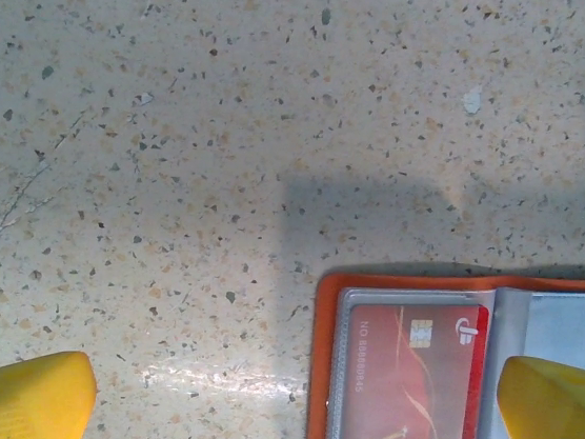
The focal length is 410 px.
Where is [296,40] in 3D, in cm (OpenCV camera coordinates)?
(0.1, -6.3, 14.4)

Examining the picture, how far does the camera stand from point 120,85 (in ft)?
0.45

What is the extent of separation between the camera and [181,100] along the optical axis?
0.14m

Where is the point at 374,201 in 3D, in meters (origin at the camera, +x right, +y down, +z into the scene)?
(0.031, -0.007, 0.155)

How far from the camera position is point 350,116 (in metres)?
0.15

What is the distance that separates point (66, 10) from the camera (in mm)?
132

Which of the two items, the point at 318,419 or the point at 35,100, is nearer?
the point at 35,100

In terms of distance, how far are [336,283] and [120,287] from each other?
78 mm

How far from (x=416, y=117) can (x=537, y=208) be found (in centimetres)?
6.4

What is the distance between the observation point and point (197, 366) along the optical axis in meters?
0.15

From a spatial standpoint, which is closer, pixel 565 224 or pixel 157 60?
pixel 157 60

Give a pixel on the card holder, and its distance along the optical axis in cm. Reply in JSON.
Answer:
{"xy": [321, 396], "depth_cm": 15.7}

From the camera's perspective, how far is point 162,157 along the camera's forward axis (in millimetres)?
141

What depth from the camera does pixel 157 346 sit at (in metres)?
0.15

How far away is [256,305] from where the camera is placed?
0.15 metres

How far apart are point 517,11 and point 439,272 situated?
10.3cm

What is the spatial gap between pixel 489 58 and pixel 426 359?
0.382ft
